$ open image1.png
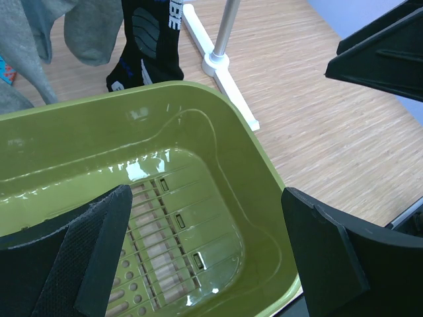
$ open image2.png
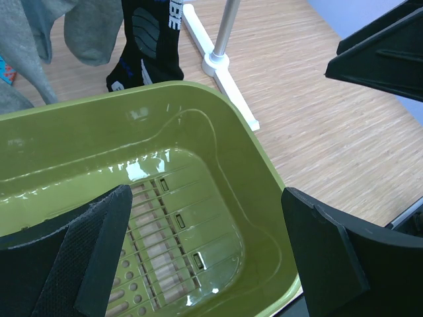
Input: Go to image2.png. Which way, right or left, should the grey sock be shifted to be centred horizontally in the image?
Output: Right.
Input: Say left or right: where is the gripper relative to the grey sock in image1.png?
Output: Right.
